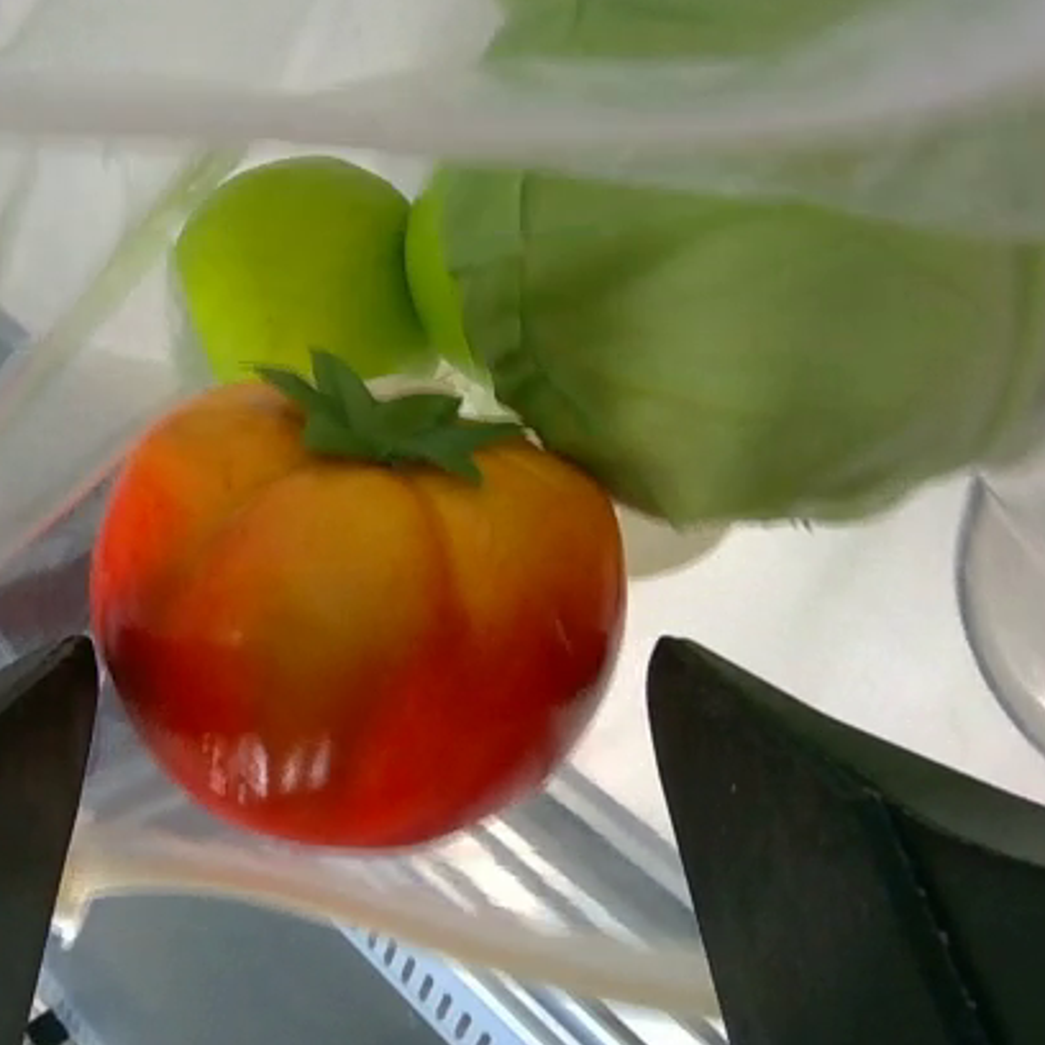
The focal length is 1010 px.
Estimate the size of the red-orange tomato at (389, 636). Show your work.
Actual span ≈ 7.6 cm
Edges: (93, 572), (606, 683)
Span in pixels = √((606 − 93)² + (683 − 572)²) = 525 px
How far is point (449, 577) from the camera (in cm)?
13.1
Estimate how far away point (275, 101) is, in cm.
35.4
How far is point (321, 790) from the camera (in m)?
0.128
